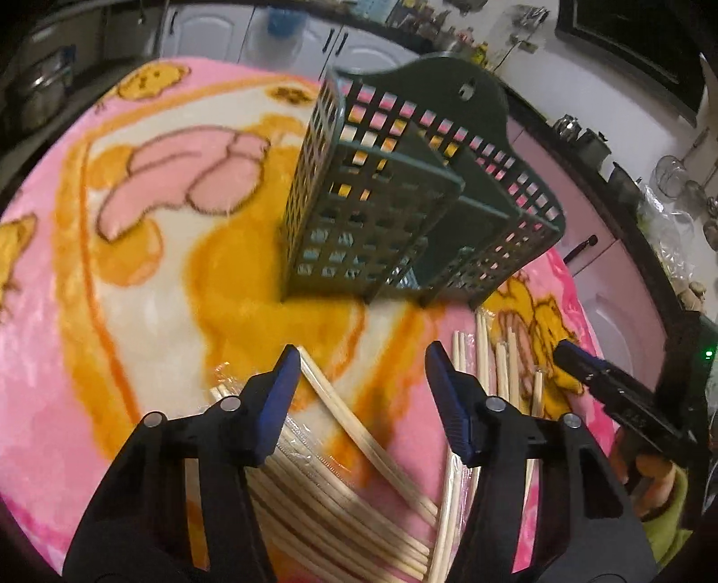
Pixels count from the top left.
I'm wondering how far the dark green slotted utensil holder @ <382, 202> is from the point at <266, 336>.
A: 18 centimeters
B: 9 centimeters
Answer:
B
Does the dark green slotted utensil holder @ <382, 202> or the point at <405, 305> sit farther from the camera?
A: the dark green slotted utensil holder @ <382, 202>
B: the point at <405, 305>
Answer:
B
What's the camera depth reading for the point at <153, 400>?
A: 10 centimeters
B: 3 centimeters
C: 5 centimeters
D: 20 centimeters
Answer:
A
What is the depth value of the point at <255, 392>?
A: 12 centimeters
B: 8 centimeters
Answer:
B
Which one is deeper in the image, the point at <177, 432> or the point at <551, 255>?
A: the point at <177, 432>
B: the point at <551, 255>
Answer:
B
